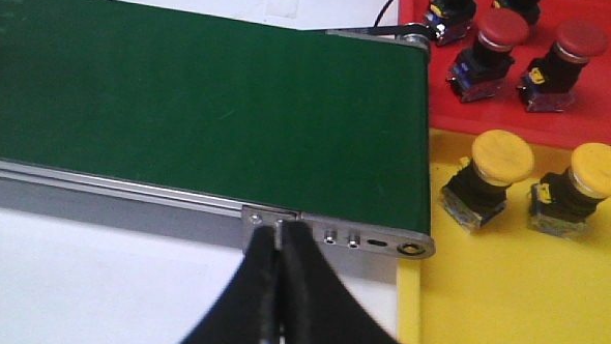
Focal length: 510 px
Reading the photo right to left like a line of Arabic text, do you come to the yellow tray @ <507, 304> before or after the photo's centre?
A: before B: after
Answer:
A
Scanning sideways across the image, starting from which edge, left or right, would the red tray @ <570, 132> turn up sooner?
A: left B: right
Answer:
B
